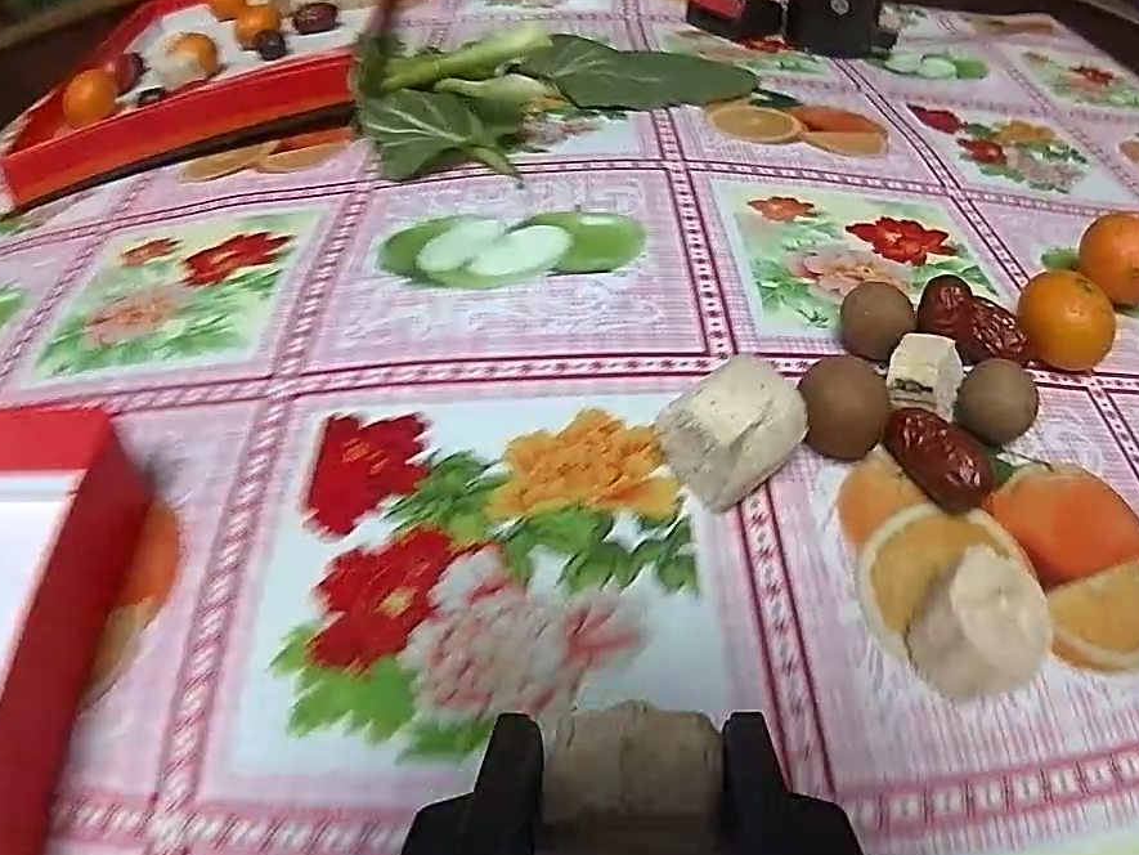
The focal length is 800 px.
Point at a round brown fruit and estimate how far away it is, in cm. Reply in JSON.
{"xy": [842, 388], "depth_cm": 18.0}
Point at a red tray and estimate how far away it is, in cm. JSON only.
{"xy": [255, 92], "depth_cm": 29.0}
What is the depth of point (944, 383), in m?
0.188
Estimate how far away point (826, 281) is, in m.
0.240
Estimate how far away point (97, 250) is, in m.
0.258
